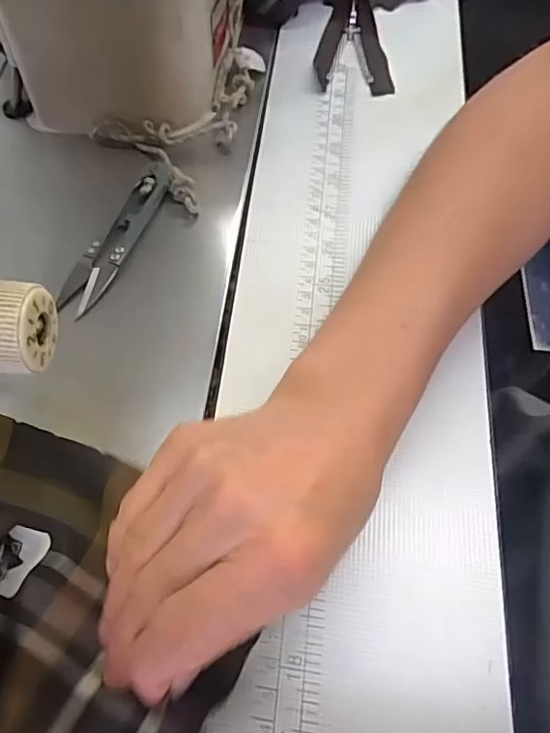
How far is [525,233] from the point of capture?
26.2 cm

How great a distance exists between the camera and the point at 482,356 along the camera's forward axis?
25.3 centimetres

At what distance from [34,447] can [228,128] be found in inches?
8.48

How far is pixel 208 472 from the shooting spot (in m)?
0.16

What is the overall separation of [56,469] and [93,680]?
0.08 m

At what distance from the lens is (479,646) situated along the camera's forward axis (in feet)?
0.66

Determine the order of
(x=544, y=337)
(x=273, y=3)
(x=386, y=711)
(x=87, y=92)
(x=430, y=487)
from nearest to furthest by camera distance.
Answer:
(x=386, y=711) < (x=430, y=487) < (x=87, y=92) < (x=273, y=3) < (x=544, y=337)

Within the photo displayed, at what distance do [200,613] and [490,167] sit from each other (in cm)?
20.9

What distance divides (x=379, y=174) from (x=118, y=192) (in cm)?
14.9

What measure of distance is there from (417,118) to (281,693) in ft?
1.06

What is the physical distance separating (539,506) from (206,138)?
11.87 inches

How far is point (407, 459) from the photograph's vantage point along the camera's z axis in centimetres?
24.4

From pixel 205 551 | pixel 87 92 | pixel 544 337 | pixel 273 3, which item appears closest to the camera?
pixel 205 551

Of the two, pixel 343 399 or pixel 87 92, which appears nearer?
pixel 343 399

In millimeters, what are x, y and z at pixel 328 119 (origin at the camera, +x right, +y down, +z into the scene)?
(29, -145, 352)

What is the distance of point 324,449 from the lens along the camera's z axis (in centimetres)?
17.8

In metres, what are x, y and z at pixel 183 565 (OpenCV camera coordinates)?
(-0.027, 0.059, 0.153)

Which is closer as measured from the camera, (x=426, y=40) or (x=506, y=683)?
(x=506, y=683)

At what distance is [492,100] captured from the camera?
0.880 ft

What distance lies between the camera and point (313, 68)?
376mm

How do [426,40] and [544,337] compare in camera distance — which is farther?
[544,337]

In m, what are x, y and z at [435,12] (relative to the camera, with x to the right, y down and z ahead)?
(0.105, -0.239, 0.418)

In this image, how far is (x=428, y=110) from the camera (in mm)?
361
